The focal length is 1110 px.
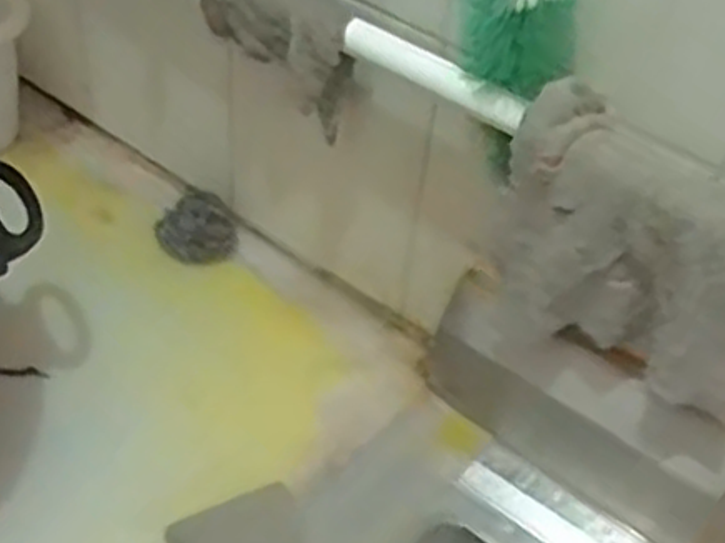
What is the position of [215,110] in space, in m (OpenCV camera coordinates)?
(-0.133, -0.146, 0.995)

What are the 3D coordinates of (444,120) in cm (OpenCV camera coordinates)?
(5.8, -11.0, 82.0)

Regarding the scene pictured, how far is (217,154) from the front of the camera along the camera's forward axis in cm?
103.4

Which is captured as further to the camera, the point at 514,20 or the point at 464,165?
the point at 464,165

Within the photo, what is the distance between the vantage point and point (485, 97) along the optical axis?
28.17 inches

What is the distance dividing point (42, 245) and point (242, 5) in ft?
1.154

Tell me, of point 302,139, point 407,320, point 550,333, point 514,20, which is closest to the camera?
point 514,20

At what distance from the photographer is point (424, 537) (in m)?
0.910

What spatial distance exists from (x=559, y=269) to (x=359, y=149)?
220 mm

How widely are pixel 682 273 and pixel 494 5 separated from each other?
0.197 meters

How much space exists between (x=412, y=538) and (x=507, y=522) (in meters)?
0.076

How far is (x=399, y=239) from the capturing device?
3.178ft

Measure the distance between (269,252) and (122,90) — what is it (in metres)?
0.213

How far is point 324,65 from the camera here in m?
0.799

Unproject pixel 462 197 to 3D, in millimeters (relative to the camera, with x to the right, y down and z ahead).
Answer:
(76, -58, 874)

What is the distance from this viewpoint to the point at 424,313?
1.010 m

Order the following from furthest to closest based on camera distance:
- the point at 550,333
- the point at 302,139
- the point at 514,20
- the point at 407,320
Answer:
1. the point at 407,320
2. the point at 302,139
3. the point at 550,333
4. the point at 514,20

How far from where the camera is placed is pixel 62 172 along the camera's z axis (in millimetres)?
1102

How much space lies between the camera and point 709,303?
70.1 cm

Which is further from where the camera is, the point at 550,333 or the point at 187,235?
the point at 187,235

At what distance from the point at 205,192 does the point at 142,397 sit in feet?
0.745

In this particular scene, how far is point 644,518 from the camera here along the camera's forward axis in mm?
949

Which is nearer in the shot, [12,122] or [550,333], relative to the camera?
[550,333]
